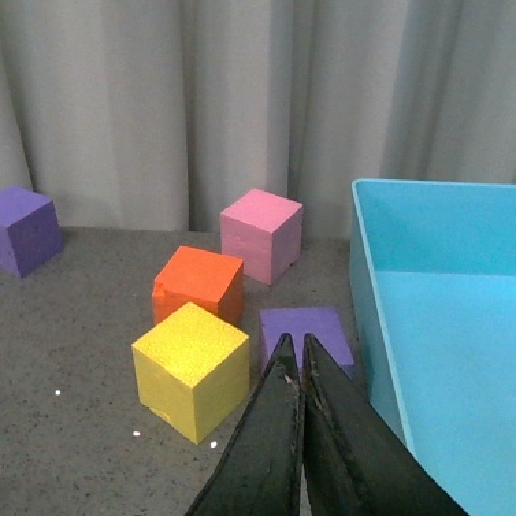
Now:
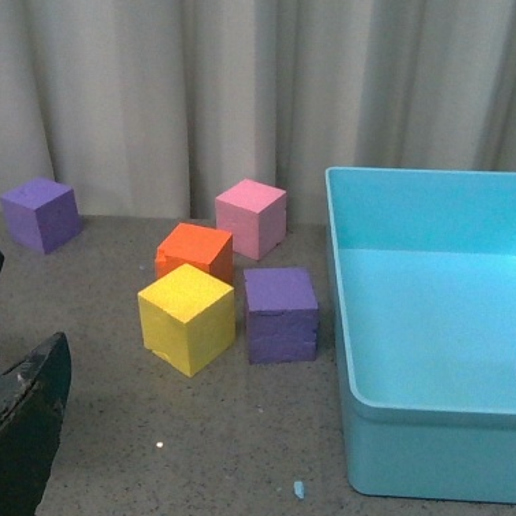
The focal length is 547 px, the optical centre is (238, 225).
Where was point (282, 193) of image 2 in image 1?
[298, 207]
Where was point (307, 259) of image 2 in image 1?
[326, 283]
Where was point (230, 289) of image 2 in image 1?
[245, 338]
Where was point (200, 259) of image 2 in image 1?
[206, 295]
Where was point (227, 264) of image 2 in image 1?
[238, 296]
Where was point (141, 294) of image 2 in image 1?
[137, 345]
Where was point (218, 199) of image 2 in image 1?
[223, 214]
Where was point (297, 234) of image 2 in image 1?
[313, 251]
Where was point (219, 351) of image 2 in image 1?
[231, 408]
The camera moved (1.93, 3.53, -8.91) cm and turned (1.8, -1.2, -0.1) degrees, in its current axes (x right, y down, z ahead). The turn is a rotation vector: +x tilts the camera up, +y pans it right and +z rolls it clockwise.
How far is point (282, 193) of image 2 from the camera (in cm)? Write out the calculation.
Match in image 1: (298, 207)
Lens distortion: small
Corrected for the turn = (298, 207) rotated by (-1.8, 1.2, 0.1) degrees = (310, 224)
Disparity in y = 224 − 193 = 31 px
Pixels from centre = 224 − 225 = -1 px
Depth = (focal length × move down − pixels from centre × move ahead) ÷ disparity = (547 × 3.53 − (-1) × (-8.91)) ÷ 31 = (1930.91 − 8.91) ÷ 31 = 1922 ÷ 31 = 62.0 cm
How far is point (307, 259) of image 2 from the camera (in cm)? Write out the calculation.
Match in image 1: (326, 283)
Lens distortion: small
Corrected for the turn = (326, 283) rotated by (-1.8, 1.2, 0.1) degrees = (338, 301)
Disparity in y = 301 − 259 = 42 px
Pixels from centre = 301 − 225 = 76 px
Depth = (focal length × move down − pixels from centre × move ahead) ÷ disparity = (547 × 3.53 − 76 × (-8.91)) ÷ 42 = (1930.91 − (-677.16)) ÷ 42 = 2608.07 ÷ 42 = 62.1 cm
